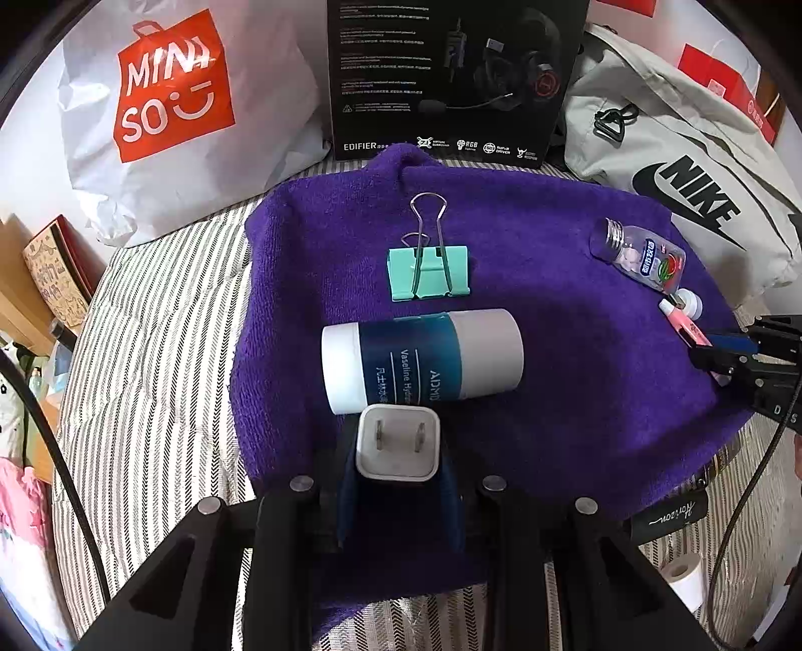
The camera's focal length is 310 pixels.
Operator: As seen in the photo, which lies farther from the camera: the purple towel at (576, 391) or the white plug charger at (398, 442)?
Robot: The purple towel sits farther back.
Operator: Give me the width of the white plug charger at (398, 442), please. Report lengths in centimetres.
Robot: About 2.7 cm.
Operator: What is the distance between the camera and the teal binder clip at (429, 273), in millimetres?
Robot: About 152 mm.
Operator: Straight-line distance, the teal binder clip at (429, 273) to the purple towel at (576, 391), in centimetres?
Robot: I'd say 9.7 cm.
